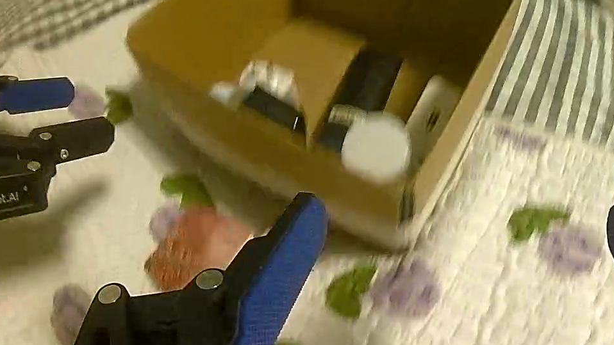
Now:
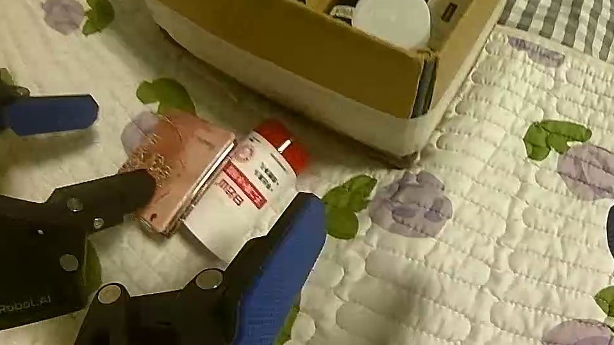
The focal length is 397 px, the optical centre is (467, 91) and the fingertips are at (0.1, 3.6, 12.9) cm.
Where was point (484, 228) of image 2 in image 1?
[469, 308]
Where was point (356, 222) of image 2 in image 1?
[359, 304]
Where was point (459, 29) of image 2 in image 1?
[439, 145]
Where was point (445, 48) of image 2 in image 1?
[422, 171]
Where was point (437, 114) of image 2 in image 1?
[426, 212]
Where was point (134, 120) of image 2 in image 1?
[160, 210]
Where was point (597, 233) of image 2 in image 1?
[572, 306]
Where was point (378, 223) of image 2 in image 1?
[377, 307]
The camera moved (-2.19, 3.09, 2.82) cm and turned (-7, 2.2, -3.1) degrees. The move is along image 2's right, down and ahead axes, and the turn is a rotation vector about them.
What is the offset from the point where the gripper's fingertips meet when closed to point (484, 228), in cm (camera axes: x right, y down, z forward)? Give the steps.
Same point in image 1: (469, 308)
Lens distortion: significant, but it mostly cancels in the depth
With the camera's turn undone = (469, 308) rotated by (7, -2.2, 3.1) degrees = (444, 248)
Disparity in x = 444 − 484 = -40 px
Pixels from centre = 444 − 467 = -23 px
Depth = (focal length × move right − pixels from centre × move ahead) / disparity = (397 × (-2.19) − (-23) × 2.82) / (-40) = (-869.43 − (-64.86)) / (-40) = -804.57 / (-40) = 20.1 cm
Right of the camera ≈ 0.9 cm
Down from the camera ≈ 7.3 cm
Offset = (right, down, depth) − fingertips = (0.9, 7.3, 20.1) − (0.1, 3.6, 12.9) = (0.8, 3.7, 7.2) cm
Between the fingers? no
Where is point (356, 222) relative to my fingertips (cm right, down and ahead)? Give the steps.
Same point in image 1: (359, 304)
Lens distortion: too large to triangulate
Estimated depth ≈ 18.6 cm
Right of the camera ≈ -5.6 cm
Down from the camera ≈ 6.6 cm
Offset = (right, down, depth) − fingertips = (-5.6, 6.6, 18.6) − (0.1, 3.6, 12.9) = (-5.7, 3.0, 5.7) cm
Between the fingers? no
